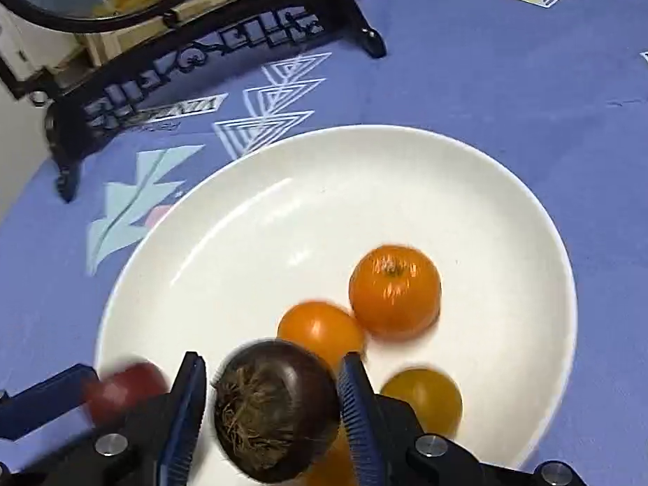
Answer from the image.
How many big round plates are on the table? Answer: Just one
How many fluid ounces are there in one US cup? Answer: One US cup holds 8 US fluid ounces.
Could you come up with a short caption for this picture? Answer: Robot gripper picking fruit over a plate
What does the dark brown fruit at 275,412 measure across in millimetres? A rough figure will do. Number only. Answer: 33
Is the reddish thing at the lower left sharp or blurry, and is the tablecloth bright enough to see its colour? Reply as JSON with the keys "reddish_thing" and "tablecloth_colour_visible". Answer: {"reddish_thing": "blurry", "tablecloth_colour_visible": true}
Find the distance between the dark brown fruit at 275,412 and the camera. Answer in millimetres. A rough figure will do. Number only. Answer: 102
